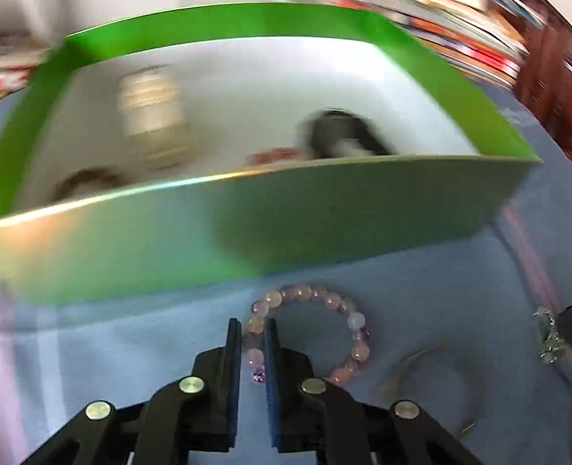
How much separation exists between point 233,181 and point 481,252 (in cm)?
17.4

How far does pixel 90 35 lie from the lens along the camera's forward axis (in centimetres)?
16.8

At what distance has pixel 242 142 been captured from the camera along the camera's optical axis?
0.197 m

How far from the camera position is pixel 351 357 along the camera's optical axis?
12.9 cm

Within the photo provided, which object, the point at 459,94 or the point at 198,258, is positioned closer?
the point at 198,258

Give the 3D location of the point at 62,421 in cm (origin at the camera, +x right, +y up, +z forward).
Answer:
(-10.3, -8.9, 9.1)

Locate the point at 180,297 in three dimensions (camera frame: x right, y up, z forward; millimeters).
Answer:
(-50, -31, 136)

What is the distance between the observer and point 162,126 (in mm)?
128

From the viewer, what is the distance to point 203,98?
22.5 cm

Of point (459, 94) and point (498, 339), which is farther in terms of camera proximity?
point (459, 94)

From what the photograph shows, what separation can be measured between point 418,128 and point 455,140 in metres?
0.045

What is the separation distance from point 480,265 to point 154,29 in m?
0.295

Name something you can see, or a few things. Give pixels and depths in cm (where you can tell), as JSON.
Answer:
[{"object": "table", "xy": [53, 381], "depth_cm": 10.1}, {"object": "bead bracelet", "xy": [312, 332]}, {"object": "green box", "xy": [152, 253], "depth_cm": 10.3}]

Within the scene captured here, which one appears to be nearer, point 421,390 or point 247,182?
point 247,182

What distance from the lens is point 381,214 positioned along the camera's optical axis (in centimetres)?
12.1

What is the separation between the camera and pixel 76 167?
16.9 centimetres

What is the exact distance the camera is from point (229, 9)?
0.636ft

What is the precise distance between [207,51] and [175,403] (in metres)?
0.258
